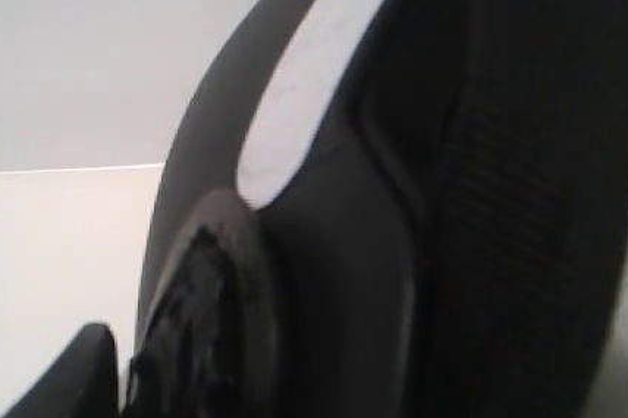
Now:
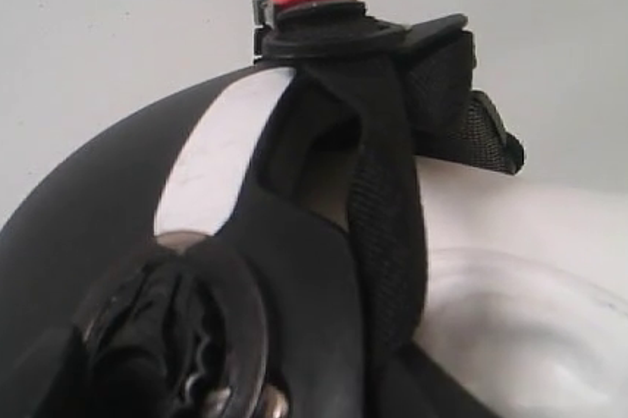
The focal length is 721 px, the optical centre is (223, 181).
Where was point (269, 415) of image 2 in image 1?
moved
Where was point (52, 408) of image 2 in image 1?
on the gripper
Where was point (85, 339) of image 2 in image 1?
on the gripper
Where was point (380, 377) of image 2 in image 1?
on the gripper
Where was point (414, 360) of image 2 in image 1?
on the gripper
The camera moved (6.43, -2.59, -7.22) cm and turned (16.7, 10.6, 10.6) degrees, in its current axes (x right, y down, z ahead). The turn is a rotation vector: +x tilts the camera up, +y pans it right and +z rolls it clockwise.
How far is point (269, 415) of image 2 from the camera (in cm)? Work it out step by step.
In image 1: it moved, so can't triangulate
Estimated depth ≈ 9.5 cm
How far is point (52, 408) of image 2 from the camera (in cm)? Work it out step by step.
In image 1: it moves with the camera, so can't triangulate
Estimated depth ≈ 9.3 cm
